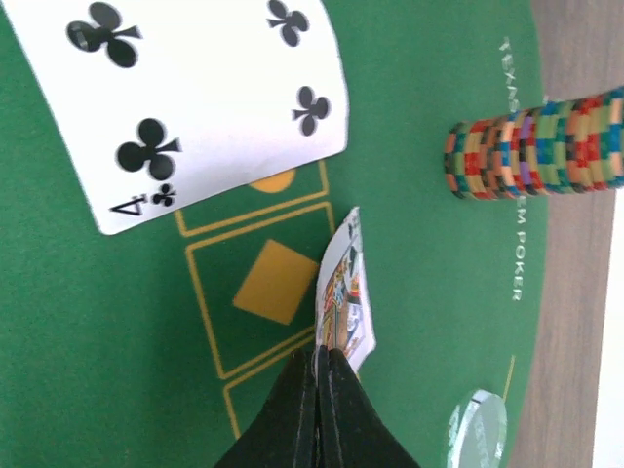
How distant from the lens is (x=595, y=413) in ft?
1.39

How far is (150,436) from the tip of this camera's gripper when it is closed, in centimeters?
4.9

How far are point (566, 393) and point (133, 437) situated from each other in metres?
0.39

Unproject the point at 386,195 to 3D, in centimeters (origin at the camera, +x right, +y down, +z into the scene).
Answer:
(3.2, -1.6, 15.9)

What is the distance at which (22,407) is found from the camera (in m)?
0.08

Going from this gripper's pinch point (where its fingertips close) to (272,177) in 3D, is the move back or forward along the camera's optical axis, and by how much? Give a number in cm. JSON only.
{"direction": "forward", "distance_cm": 2.6}

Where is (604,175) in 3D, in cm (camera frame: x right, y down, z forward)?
(11.3, -2.2, 14.5)

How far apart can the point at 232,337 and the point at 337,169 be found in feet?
0.23

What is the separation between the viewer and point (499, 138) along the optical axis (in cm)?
16.6

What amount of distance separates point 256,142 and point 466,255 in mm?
144

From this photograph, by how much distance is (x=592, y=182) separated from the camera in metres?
0.15

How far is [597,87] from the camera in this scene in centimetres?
35.0

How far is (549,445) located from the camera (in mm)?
328

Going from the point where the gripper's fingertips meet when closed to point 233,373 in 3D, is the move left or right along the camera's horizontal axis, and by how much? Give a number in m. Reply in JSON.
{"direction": "left", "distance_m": 0.025}

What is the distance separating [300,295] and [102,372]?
2.49 inches

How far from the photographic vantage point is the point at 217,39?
0.329 feet

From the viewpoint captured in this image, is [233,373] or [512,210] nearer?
[233,373]

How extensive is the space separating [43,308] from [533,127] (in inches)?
7.05

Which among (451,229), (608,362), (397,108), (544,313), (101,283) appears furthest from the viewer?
(608,362)

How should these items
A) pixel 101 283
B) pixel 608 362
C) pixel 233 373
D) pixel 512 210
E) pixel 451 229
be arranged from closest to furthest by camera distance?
pixel 101 283, pixel 233 373, pixel 451 229, pixel 512 210, pixel 608 362

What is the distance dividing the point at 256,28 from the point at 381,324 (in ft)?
0.40

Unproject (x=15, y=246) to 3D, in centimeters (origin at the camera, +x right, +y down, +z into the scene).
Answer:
(-6.3, 0.3, 8.0)

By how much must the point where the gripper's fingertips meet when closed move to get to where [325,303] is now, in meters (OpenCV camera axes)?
(0.003, -0.013, 0.023)

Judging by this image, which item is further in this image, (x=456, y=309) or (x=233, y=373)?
(x=456, y=309)

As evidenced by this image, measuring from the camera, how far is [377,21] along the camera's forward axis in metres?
0.15

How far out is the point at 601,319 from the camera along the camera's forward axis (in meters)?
0.41

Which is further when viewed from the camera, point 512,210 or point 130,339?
point 512,210
